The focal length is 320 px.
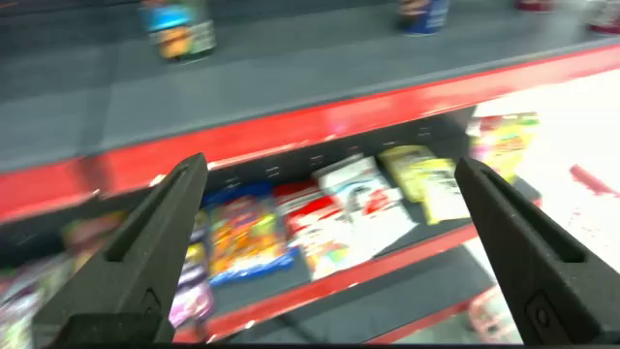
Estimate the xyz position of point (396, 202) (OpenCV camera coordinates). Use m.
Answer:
(0.206, 0.049, 0.747)

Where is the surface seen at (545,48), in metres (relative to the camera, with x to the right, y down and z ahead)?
(0.328, -0.183, 0.439)

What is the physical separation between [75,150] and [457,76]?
0.44m

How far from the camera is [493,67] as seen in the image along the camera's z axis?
0.41 metres

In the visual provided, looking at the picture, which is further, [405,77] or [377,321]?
[377,321]

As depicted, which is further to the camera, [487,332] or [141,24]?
[487,332]

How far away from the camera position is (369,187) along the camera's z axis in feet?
2.49

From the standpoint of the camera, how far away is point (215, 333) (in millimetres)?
604

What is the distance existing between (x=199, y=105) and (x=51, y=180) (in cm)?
16.1

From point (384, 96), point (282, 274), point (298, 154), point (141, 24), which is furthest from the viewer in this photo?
point (298, 154)

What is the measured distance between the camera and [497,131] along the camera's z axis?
0.73 metres

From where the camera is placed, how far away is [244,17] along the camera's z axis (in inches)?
21.80

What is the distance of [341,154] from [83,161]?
62.0cm

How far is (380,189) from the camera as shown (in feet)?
2.48

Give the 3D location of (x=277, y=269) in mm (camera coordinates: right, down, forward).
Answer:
(-63, 182, 657)

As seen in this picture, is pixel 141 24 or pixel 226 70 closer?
pixel 226 70

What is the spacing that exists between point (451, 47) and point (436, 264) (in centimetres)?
79.4

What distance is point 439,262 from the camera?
1.06 metres

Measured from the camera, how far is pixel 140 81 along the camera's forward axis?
1.380 ft

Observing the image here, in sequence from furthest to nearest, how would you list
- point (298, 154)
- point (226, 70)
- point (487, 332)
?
1. point (487, 332)
2. point (298, 154)
3. point (226, 70)

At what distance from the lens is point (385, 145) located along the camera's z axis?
0.89 meters

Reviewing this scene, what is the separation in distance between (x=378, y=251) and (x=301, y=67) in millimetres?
429

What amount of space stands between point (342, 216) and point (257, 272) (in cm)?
21.7
